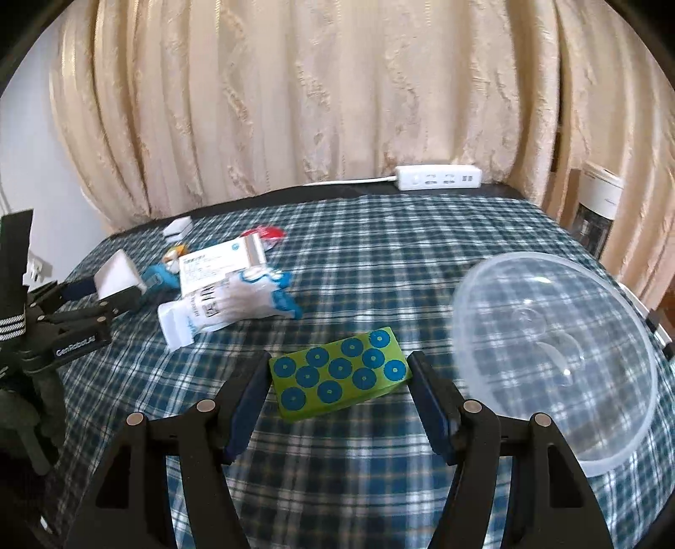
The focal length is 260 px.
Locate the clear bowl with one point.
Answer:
[557, 359]

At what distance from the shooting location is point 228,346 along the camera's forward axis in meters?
0.220

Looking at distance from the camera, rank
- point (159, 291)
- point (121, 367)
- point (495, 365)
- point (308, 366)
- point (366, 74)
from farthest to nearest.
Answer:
point (366, 74) > point (159, 291) > point (121, 367) > point (495, 365) > point (308, 366)

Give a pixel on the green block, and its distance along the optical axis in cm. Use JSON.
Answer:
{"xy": [340, 374], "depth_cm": 10.8}

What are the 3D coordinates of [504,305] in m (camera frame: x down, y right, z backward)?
(0.019, 0.163, -0.215)

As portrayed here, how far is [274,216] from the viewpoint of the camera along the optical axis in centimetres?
44.1

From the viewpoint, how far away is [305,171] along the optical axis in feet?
1.639

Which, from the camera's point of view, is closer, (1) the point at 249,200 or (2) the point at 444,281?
(2) the point at 444,281

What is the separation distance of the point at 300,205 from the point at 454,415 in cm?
45.4

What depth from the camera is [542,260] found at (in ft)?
0.696

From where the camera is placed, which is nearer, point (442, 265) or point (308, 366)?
point (308, 366)

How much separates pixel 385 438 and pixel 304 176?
19.64 inches

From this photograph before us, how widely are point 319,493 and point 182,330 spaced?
0.601ft

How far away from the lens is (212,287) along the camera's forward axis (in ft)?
0.715

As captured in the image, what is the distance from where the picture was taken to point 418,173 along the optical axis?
455 mm

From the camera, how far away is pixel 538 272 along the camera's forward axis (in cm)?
21.8

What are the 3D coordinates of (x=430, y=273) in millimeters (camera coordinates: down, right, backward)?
(-13, 100, -267)

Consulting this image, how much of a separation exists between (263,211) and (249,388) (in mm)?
438

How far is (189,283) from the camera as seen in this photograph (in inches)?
9.93
